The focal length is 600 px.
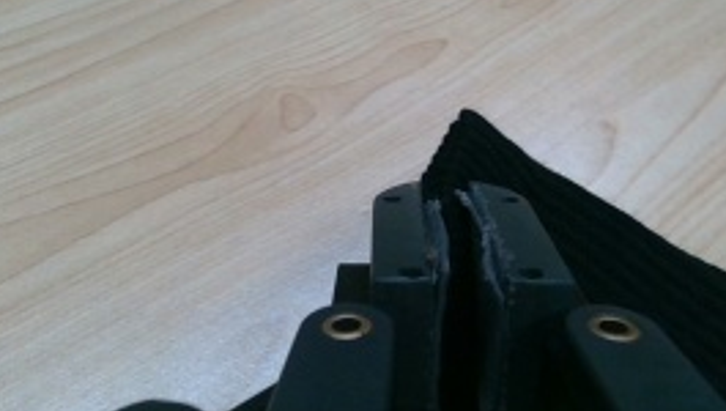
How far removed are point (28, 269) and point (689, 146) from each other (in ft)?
0.627

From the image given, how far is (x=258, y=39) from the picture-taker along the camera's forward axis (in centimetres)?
20.3

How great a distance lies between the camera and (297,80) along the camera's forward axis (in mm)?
192

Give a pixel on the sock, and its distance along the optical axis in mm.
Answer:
[683, 294], 139 mm

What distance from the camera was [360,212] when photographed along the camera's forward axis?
0.166 meters

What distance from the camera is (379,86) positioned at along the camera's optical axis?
0.626 ft

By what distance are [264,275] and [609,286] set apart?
0.284 feet

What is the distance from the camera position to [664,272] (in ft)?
0.481

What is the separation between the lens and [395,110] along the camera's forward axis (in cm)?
18.5

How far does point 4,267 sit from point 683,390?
6.28 inches

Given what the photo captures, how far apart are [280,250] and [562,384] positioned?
0.100m

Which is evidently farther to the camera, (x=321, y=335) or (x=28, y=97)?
(x=28, y=97)

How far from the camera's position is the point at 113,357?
0.145 m

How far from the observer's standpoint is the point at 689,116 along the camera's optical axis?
0.184 m

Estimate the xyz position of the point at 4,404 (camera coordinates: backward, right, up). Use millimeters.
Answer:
(-139, -82, -46)

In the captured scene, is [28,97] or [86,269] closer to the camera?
[86,269]

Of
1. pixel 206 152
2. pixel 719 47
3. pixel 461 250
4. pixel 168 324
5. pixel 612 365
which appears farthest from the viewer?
pixel 719 47

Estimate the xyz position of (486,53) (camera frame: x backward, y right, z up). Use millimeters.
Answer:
(-199, 42, 51)
